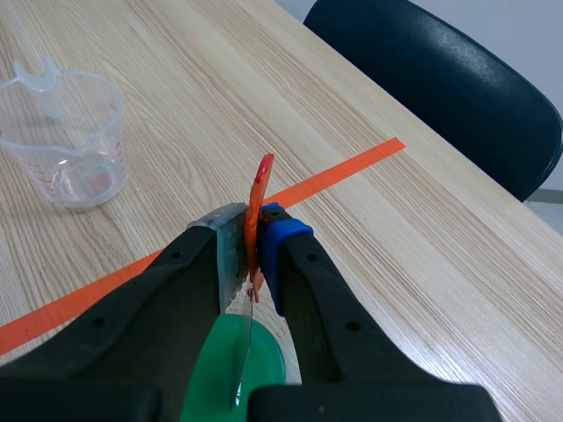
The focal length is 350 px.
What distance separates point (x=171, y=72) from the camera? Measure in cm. The depth is 43.8 cm.
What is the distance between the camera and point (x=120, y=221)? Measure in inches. Approximately 12.0 in.
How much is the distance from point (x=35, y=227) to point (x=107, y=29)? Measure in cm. I get 32.2 cm.
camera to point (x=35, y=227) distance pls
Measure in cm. Looks like 28.7 cm.
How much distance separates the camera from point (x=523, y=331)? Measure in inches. About 12.2 in.
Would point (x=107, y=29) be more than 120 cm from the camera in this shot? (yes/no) no
